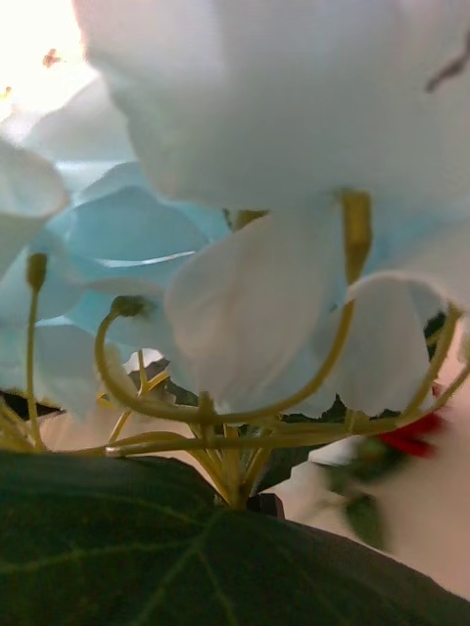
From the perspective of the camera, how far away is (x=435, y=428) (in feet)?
1.114

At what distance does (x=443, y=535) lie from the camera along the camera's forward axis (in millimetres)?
304

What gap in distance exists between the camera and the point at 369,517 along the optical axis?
1.108 ft

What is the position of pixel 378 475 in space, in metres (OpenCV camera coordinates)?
(0.135, 0.148, 0.349)

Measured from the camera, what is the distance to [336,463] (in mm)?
375

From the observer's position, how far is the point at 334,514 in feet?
1.166

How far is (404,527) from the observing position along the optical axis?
32.0 cm

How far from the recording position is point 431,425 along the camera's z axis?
33.4 centimetres

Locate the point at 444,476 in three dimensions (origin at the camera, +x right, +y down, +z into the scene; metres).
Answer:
(0.180, 0.137, 0.321)

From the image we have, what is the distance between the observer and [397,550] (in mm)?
317

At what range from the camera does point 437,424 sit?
34.0 cm
